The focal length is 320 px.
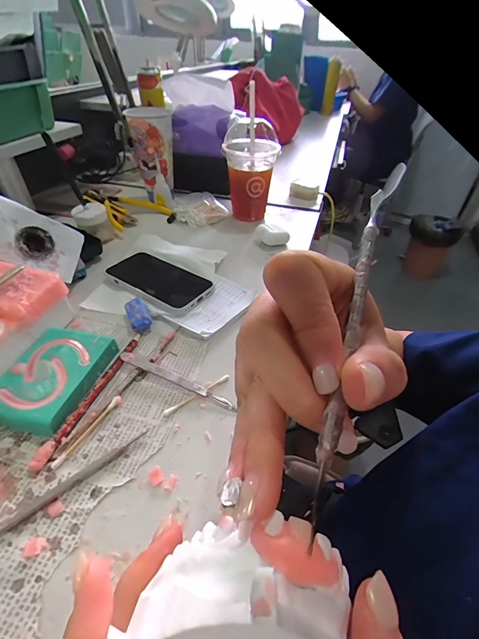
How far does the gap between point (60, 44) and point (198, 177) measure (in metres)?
0.993

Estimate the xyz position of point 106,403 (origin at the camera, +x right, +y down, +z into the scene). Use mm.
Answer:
(-121, 77, 289)

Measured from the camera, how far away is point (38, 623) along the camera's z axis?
0.607 feet

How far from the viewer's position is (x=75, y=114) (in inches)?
31.62

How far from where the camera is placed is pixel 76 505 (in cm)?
23.3

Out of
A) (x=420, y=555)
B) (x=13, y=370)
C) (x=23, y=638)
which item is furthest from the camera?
(x=13, y=370)

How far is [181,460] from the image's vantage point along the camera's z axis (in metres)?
0.259

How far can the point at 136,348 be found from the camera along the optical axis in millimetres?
353

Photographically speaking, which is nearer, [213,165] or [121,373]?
[121,373]

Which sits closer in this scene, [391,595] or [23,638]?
[391,595]

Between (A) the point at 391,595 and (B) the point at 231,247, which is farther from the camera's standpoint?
(B) the point at 231,247

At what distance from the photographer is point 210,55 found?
1.620 metres

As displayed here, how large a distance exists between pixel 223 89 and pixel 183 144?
0.436 ft

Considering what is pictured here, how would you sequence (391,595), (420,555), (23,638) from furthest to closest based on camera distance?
1. (420,555)
2. (23,638)
3. (391,595)

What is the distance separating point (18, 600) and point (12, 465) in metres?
0.095

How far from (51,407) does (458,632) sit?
0.325 m

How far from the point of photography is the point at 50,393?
0.920ft

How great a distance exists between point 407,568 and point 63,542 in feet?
0.784

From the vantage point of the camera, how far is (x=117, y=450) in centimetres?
25.9

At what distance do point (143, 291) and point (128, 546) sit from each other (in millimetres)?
270

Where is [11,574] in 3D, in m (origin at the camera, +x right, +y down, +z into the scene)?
(-0.145, 0.163, 0.202)

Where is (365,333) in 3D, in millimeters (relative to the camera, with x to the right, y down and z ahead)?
(58, 6, 146)

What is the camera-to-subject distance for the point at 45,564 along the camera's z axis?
0.206m
